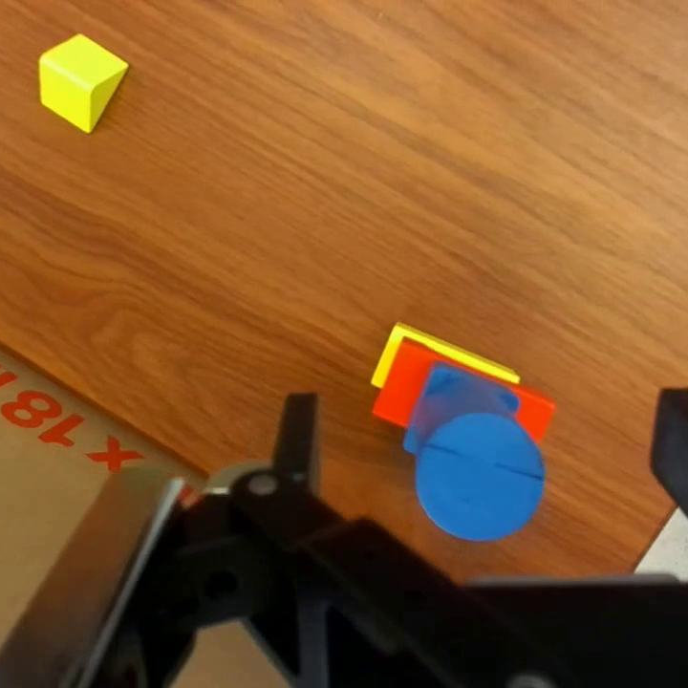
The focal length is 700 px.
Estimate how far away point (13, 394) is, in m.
0.363
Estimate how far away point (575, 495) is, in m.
0.338
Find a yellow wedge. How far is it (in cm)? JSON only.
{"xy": [79, 80], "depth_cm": 32.3}
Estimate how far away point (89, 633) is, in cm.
8.3
